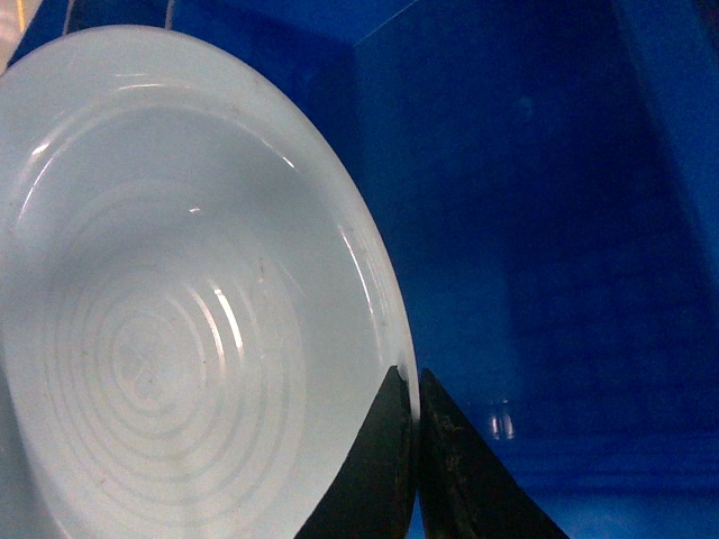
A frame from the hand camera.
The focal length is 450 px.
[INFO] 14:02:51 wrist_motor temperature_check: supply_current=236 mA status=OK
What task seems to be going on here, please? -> Gripping a white dish by its rim
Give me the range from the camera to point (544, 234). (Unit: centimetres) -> 30.6
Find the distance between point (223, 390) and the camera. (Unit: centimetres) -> 12.4
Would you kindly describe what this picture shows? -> A black gripper holds the rim of a round, white dish with concentric rings, above a blue container.
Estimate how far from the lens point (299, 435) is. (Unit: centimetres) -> 11.5
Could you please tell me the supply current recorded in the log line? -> 236 mA
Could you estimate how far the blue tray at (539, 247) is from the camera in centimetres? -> 30.6
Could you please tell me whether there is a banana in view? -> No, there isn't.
